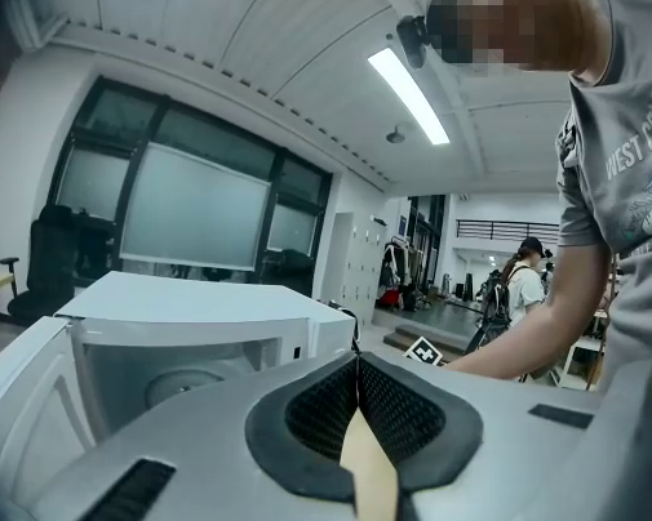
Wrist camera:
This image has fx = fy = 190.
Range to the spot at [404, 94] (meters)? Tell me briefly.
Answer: Looks like 1.19 meters.
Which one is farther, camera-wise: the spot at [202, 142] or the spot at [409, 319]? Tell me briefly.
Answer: The spot at [409, 319] is the more distant one.
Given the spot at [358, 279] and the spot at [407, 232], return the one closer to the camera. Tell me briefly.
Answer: The nearer one is the spot at [358, 279].
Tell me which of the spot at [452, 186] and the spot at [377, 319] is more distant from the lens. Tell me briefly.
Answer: That would be the spot at [377, 319].
